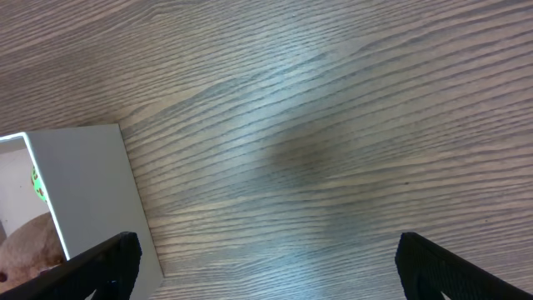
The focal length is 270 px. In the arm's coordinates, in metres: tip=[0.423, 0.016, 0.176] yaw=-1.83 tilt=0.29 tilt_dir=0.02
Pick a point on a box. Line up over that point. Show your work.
Box: at (77, 155)
Where the gripper would land: (279, 157)
Offset right in the picture ≈ -0.168 m
Offset up in the picture ≈ 0.008 m
Picture right, in the arm's axes = (cos(yaw), sin(yaw)) = (cos(-1.83), sin(-1.83)) = (-0.256, -0.967)
Picture up, in the arm's axes = (-sin(yaw), cos(yaw)) = (0.967, -0.256)
Move = offset right × picture right + offset up × picture up = -0.168 × (-0.256, -0.967) + 0.008 × (0.967, -0.256) = (0.051, 0.160) m
Goal = tip + move = (0.423, 0.016) + (0.051, 0.160) = (0.474, 0.176) m
Distance to move = √(0.051² + 0.160²) = 0.168 m
Lined up before moving (within 0.02 m)? 0.168 ≥ 0.02, so no
